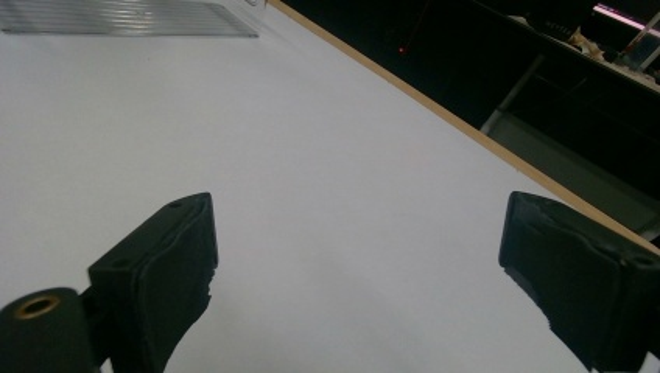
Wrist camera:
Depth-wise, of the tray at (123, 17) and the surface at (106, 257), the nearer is the surface at (106, 257).
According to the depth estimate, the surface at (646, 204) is 1341 mm from the camera.
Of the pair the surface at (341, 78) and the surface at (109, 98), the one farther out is the surface at (341, 78).
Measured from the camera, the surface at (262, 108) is 303 mm away.
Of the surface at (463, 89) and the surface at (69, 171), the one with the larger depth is the surface at (463, 89).
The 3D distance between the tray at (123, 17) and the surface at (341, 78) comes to 237 mm.
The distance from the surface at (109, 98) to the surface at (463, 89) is 1652 mm.
